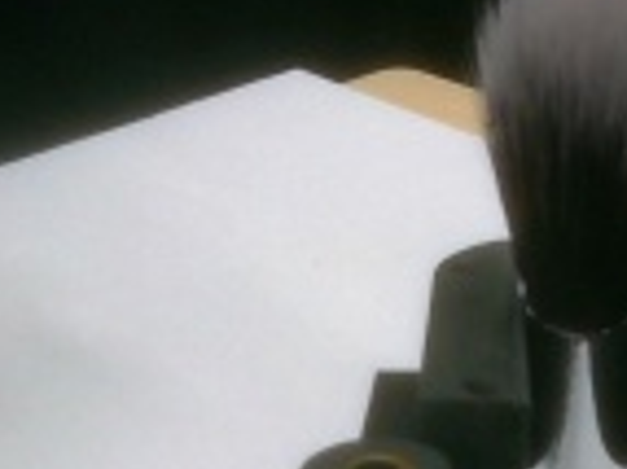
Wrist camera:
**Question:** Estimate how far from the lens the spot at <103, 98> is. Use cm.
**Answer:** It's roughly 111.2 cm from the lens.

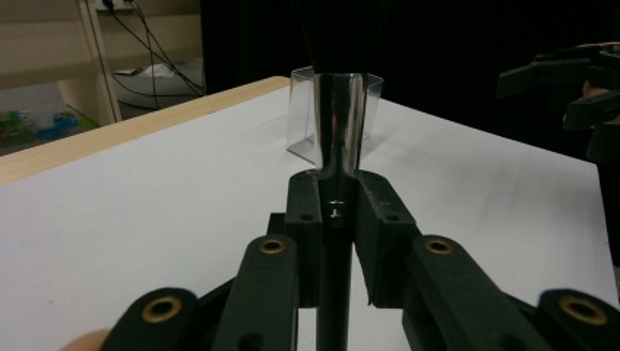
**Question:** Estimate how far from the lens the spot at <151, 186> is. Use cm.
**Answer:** It's roughly 32.2 cm from the lens.

